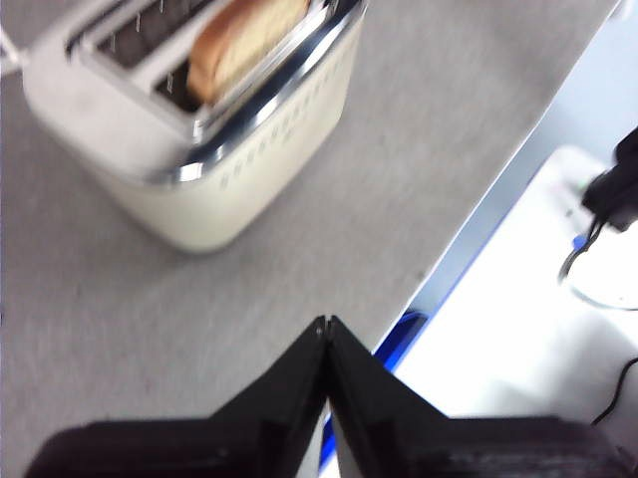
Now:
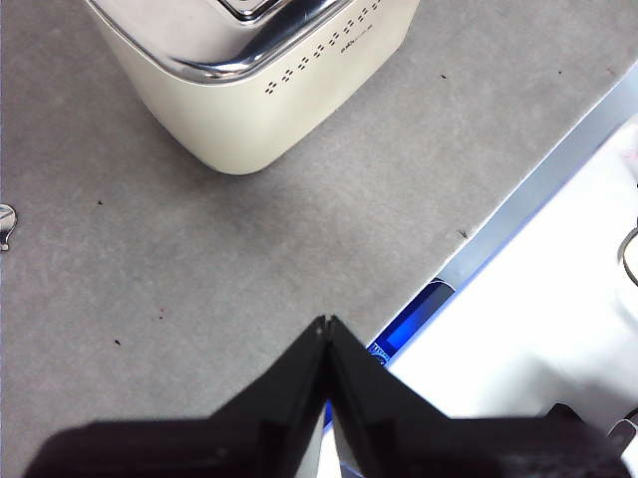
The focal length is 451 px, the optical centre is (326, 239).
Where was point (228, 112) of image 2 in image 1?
[191, 203]
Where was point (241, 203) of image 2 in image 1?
[213, 274]
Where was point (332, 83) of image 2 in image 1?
[282, 161]
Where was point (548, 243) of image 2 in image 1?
[496, 275]
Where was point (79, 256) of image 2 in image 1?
[65, 344]
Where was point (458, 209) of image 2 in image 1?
[410, 255]
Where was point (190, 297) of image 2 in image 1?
[173, 368]
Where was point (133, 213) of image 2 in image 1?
[112, 297]
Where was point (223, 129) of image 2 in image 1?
[188, 216]
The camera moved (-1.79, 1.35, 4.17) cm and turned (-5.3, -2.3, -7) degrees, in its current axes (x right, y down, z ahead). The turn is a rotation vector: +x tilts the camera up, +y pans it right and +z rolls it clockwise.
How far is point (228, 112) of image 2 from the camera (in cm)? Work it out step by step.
Match in image 1: (191, 203)
Lens distortion: small
Corrected for the turn = (191, 203) rotated by (5.3, 2.3, 7) degrees = (217, 146)
Parallax in y = 146 - 112 = 34 px
Pixels from centre = 146 - 239 = -93 px
Depth = (focal length * move down - pixels from centre * move ahead) / parallax = (451 * 1.35 - (-93) * 4.17) / 34 = (608.85 - (-387.81)) / 34 = 996.66 / 34 = 29.3 cm
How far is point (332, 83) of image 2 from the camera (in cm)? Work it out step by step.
Match in image 1: (282, 161)
Lens distortion: small
Corrected for the turn = (282, 161) rotated by (5.3, 2.3, 7) degrees = (312, 114)
Parallax in y = 114 - 83 = 31 px
Pixels from centre = 114 - 239 = -125 px
Depth = (focal length * move down - pixels from centre * move ahead) / parallax = (451 * 1.35 - (-125) * 4.17) / 31 = (608.85 - (-521.25)) / 31 = 1130.1 / 31 = 36.5 cm
